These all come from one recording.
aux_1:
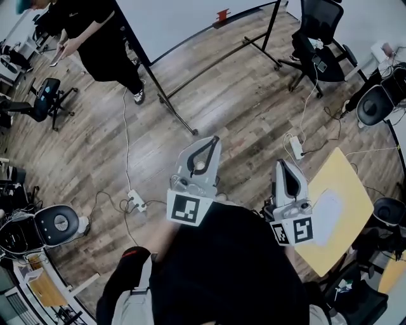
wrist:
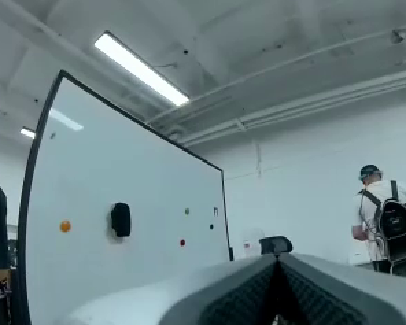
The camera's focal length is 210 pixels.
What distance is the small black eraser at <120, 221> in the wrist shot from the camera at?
approx. 0.71 m

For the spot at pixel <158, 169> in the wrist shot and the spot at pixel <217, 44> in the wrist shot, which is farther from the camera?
the spot at pixel <217, 44> in the wrist shot

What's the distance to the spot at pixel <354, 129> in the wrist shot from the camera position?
approx. 2.48 m

